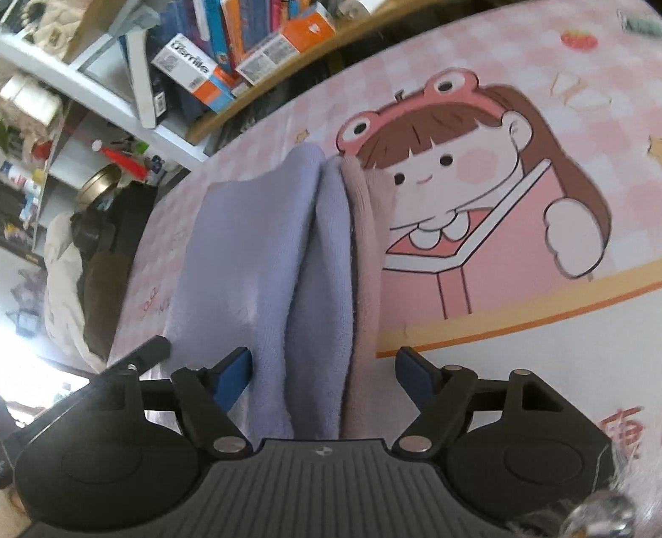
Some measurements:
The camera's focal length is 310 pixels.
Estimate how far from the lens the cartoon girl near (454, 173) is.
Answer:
The depth is 0.187 meters.
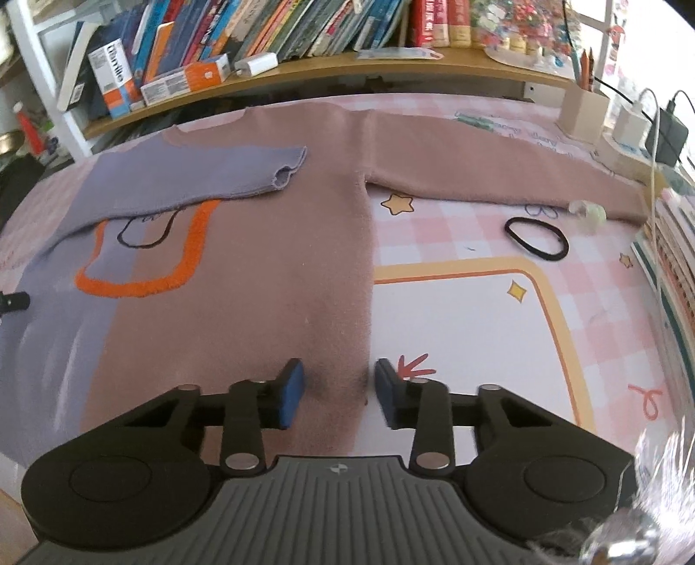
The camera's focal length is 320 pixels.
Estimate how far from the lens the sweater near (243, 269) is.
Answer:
The depth is 0.213 meters.
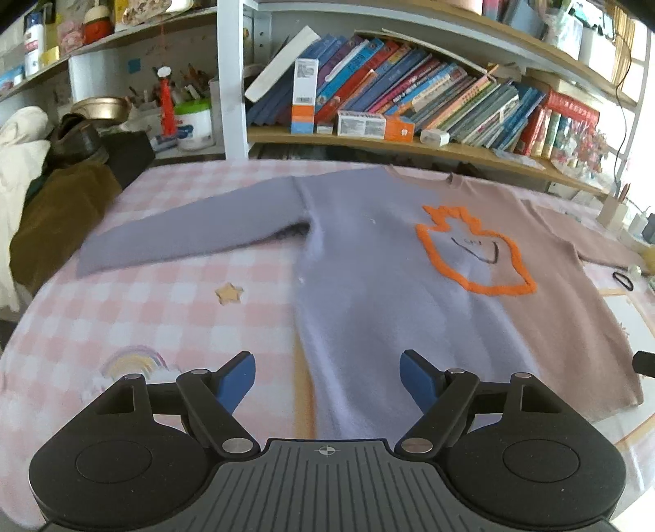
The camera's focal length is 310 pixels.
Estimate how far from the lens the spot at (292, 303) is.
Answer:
The depth is 0.266 meters.
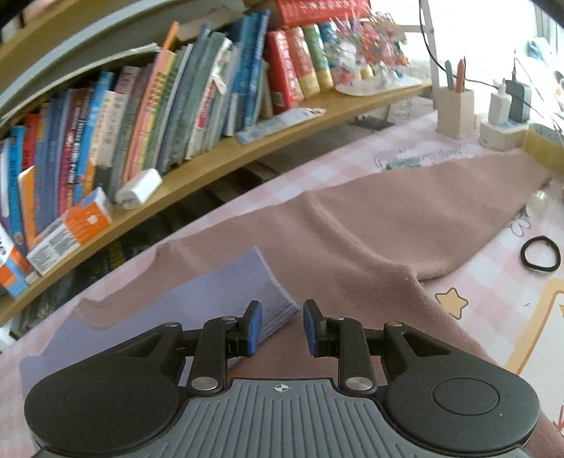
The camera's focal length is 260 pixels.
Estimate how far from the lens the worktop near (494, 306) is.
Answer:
The depth is 0.137 meters.
